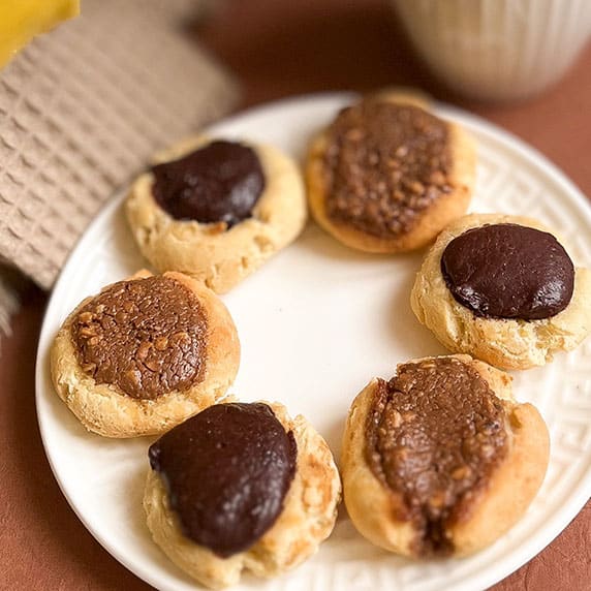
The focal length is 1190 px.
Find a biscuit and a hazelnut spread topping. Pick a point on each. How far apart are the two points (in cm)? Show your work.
Biscuit: at (440, 457), depth ≈ 29.7 cm
Hazelnut spread topping: at (436, 444), depth ≈ 30.0 cm
Gap across the image ≈ 0.3 cm
Depth gap = 30.0 - 29.7 = 0.3 cm
Total distance = sqrt(gap across the image^2 + depth gap^2) = sqrt(0.3^2 + 0.3^2) = 0.4 cm
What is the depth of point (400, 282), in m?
0.354
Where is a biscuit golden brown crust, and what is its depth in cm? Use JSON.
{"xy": [486, 504], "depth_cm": 28.9}
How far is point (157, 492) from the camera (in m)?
0.302
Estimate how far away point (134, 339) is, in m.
0.323
